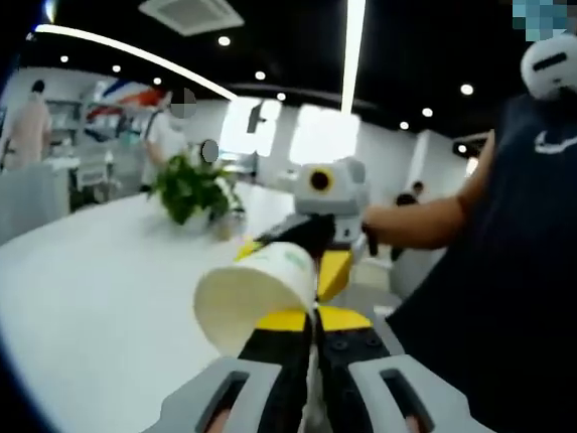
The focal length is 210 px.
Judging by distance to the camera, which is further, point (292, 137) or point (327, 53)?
point (292, 137)

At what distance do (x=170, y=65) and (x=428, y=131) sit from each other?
5796 mm

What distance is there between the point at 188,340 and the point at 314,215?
375 millimetres

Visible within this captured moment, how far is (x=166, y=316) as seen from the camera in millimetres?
402

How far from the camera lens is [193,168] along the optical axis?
0.782 meters

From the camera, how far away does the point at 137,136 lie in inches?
146.07

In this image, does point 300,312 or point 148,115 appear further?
point 148,115

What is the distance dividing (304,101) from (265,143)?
159.3cm

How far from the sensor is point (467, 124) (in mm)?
3003

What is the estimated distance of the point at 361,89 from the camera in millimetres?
3666

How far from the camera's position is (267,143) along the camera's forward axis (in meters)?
5.644

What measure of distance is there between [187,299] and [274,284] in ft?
1.626

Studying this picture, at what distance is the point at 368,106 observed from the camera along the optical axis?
163.09 inches

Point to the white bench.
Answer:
[84,300]

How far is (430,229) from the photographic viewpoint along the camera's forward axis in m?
0.328

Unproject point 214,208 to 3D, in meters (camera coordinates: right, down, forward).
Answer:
(-0.295, -0.030, 0.825)

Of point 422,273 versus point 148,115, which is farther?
point 148,115

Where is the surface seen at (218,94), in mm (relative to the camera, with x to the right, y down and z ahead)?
(-2230, -3707, 5542)
